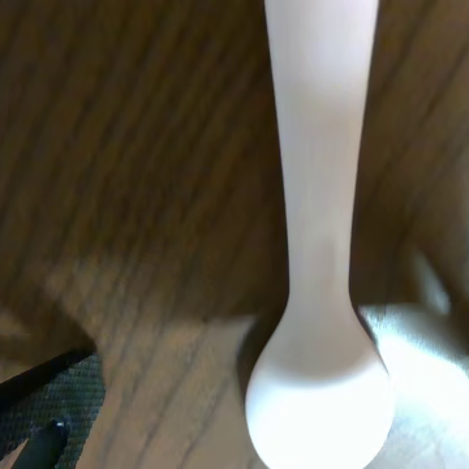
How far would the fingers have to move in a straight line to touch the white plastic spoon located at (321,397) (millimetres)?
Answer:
7 millimetres
